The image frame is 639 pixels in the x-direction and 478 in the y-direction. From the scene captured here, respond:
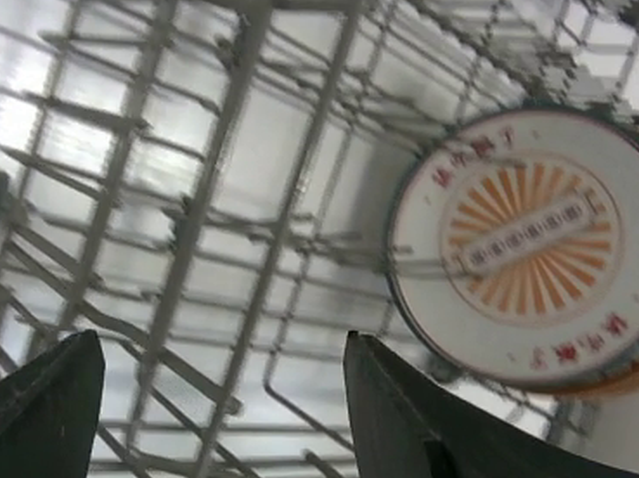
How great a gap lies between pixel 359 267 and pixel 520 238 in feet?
0.406

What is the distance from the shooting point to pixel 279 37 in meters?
0.448

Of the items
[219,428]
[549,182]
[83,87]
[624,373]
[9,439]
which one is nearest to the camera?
[9,439]

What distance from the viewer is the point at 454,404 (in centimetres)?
10.2

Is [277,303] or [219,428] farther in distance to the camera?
[277,303]

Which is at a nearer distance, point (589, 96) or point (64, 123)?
point (64, 123)

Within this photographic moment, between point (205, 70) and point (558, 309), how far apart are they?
0.966 feet

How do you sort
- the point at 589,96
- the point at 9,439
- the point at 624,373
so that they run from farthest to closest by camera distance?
the point at 589,96
the point at 624,373
the point at 9,439

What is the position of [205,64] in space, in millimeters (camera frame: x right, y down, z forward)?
(-71, -107, 418)

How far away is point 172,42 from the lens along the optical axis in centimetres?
39.5

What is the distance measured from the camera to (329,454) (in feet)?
1.996

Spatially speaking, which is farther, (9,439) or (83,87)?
(83,87)

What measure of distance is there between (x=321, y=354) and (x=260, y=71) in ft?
0.773

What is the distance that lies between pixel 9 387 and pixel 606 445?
3.608ft

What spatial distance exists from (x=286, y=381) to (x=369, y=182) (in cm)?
17.3

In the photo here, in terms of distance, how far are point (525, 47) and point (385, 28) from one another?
0.194m

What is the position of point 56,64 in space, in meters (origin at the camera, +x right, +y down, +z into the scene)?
(-0.145, -0.096, 0.364)

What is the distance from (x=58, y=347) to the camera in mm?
128

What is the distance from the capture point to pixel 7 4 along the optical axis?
341mm

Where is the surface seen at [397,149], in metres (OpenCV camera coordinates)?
(0.062, -0.072, 0.562)

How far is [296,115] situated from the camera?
0.482m

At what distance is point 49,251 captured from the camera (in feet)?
1.179

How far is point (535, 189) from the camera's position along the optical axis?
51.1 cm
